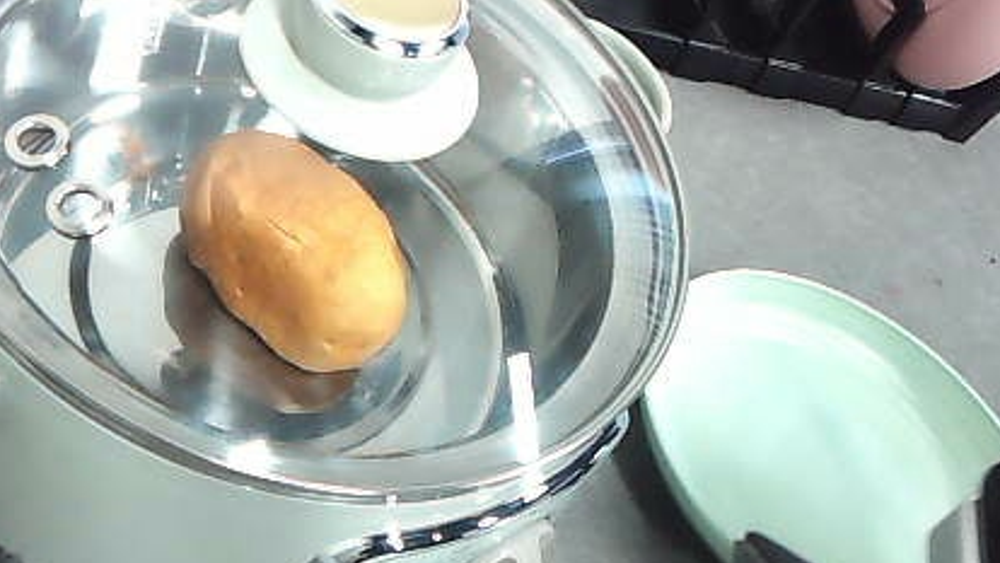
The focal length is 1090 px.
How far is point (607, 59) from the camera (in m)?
0.399
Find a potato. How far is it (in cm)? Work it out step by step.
Position in the image: (291, 240)
Opposite edges: (202, 155), (388, 341)
Size in the image = sqrt((388 - 202)^2 + (341 - 155)^2) = 263 px
Actual size ≈ 9.0 cm
Depth = focal length * actual size / size in the image = 1090 * 9.0 / 263 = 37.3 cm
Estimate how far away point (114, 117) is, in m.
0.405
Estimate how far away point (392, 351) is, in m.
0.424
